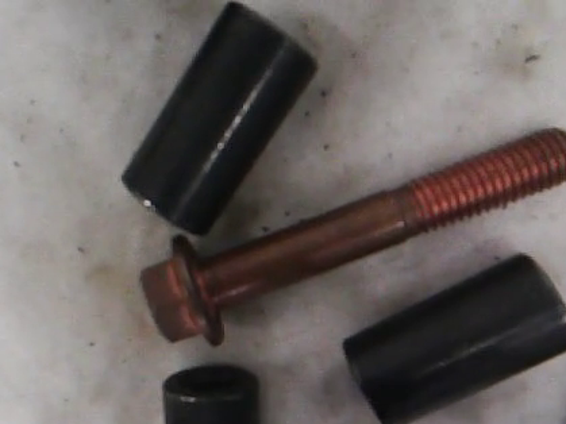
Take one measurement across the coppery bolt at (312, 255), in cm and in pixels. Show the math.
Actual size ≈ 7.1 cm
Endpoints: (148, 304), (558, 184)
Size in pixels = sqrt((558 - 148)^2 + (304 - 184)^2) = 427 px
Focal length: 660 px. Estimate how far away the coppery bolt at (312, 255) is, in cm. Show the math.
Distance from the camera = focal length * actual size / size in pixels = 660 * 7.1 / 427 = 11.0 cm
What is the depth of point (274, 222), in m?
0.12
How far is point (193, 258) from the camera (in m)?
0.12
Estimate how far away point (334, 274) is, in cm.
12.2
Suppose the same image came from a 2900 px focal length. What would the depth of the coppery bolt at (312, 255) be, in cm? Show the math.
Distance from the camera = focal length * actual size / size in pixels = 2900 * 7.1 / 427 = 48.2 cm
